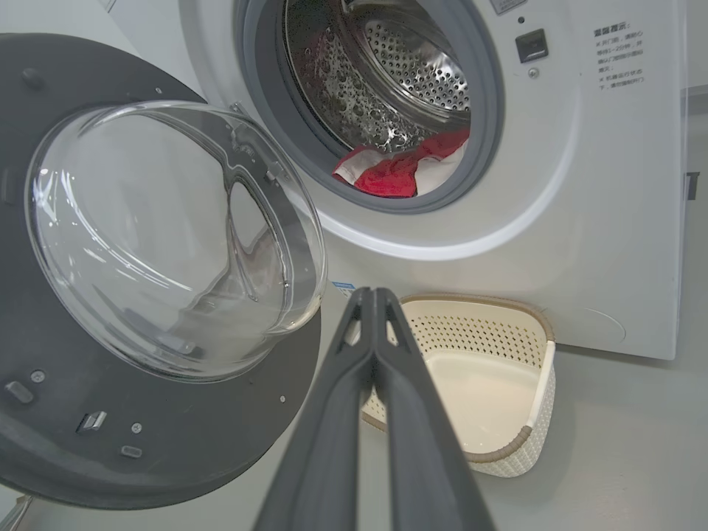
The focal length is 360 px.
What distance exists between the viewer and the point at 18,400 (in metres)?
0.197

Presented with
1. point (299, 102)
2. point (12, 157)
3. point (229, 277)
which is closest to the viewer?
point (12, 157)

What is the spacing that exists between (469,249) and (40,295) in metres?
0.434

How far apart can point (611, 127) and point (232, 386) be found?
0.408 meters

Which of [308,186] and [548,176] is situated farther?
[308,186]

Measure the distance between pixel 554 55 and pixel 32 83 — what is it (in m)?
0.384

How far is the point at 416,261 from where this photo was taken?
21.45 inches

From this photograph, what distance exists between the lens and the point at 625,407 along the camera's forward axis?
0.447 meters

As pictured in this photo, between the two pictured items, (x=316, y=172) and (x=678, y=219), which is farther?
(x=316, y=172)

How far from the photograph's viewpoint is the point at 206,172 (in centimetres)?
34.4

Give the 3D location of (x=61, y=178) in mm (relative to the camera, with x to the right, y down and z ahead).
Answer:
(-202, -60, 252)

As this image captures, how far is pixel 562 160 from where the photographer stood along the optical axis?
1.122ft

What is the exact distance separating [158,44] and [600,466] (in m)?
0.784

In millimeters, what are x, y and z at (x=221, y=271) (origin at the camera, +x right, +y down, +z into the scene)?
(-121, 6, 331)

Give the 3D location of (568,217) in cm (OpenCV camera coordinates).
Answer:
(22.2, -4.9, 37.2)

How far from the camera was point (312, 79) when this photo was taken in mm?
547

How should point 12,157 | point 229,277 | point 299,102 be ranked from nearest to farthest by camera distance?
1. point 12,157
2. point 229,277
3. point 299,102

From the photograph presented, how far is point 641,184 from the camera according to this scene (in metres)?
0.314

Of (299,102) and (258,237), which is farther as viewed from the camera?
(299,102)

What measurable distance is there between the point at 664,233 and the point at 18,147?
1.730ft

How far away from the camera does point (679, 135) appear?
0.275m

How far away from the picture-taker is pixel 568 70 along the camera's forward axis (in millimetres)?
288

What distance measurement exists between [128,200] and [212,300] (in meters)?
0.101
